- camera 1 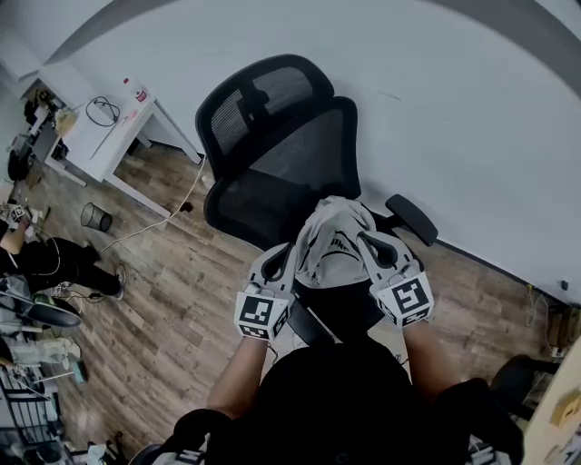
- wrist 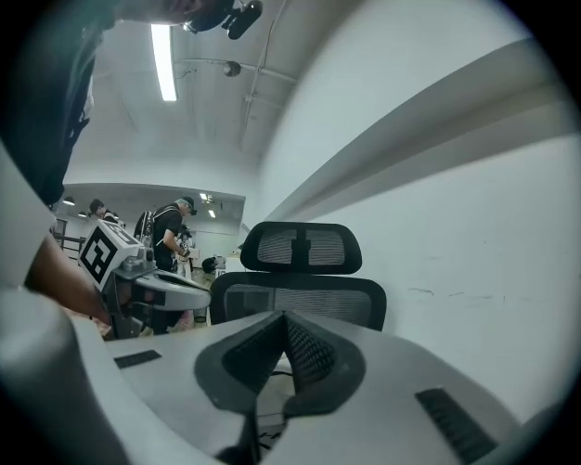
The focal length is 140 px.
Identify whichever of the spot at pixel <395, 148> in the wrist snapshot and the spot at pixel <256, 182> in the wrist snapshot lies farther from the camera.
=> That's the spot at pixel <256, 182> in the wrist snapshot.
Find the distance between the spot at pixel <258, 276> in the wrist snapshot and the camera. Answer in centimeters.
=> 40.8 cm or so.
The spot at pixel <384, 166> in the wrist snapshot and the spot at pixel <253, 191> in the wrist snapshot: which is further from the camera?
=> The spot at pixel <253, 191> in the wrist snapshot, it's more distant.
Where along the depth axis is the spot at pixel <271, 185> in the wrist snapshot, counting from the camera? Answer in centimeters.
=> Around 156.0 cm.
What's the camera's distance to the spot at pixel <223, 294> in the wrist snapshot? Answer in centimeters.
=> I'd estimate 38.0 cm.
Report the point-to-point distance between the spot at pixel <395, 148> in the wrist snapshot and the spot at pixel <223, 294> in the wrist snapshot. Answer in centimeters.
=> 79.5 cm or so.
